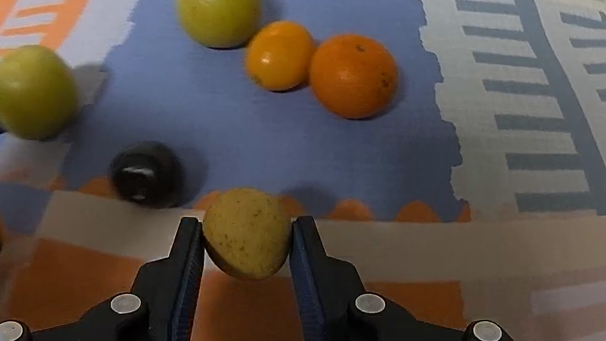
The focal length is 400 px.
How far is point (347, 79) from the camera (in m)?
0.165
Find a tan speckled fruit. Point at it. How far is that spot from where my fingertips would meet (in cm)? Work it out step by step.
Where the fingertips would meet: pixel (249, 231), depth ≈ 12.9 cm
Tan speckled fruit: pixel (245, 223), depth ≈ 10.4 cm
Forward = object depth - fingertip depth = 10.4 - 12.9 = -2.5 cm
Right of the fingertips ≈ -0.1 cm
Down from the fingertips ≈ -0.9 cm
Distance = √(forward² + right² + down²) = √((-2.5)² + (-0.1)² + (-0.9)²) = 2.7 cm
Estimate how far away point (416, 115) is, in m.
0.182
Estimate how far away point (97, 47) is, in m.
0.244
